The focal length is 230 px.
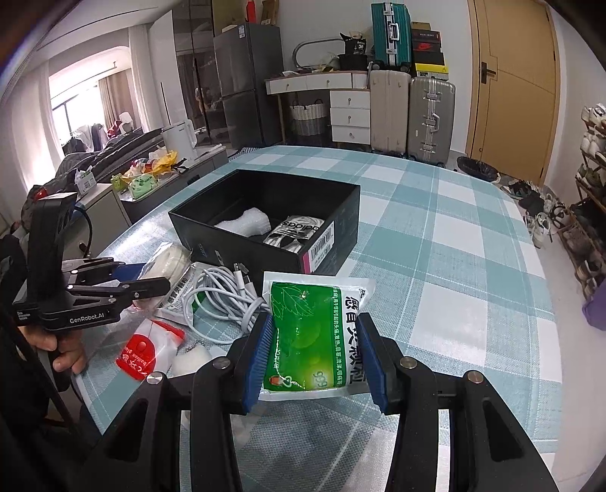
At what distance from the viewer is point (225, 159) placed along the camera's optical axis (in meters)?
1.191

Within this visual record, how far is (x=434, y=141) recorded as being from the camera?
5.037ft

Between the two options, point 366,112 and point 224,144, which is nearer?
point 366,112

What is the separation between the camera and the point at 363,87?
1541mm

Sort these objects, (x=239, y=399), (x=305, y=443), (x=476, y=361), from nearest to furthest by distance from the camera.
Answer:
(x=239, y=399) < (x=305, y=443) < (x=476, y=361)

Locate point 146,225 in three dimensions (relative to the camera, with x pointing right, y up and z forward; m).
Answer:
(-0.345, 0.076, 0.386)

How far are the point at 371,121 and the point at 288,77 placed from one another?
93.0cm

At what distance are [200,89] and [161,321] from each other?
141.25 inches

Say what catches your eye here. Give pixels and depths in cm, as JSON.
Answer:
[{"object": "Adidas-printed bag", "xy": [295, 230], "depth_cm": 27.1}]

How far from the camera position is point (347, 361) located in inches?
3.86

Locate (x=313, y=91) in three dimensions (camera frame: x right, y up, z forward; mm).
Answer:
(-1, 1699, 1866)

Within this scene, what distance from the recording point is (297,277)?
127 millimetres

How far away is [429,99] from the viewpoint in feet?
4.317

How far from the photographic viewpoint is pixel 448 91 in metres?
1.193

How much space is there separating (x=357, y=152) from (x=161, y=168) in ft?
2.956

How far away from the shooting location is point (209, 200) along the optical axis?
287mm

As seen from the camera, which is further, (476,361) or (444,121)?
(444,121)

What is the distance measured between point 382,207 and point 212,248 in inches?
10.40
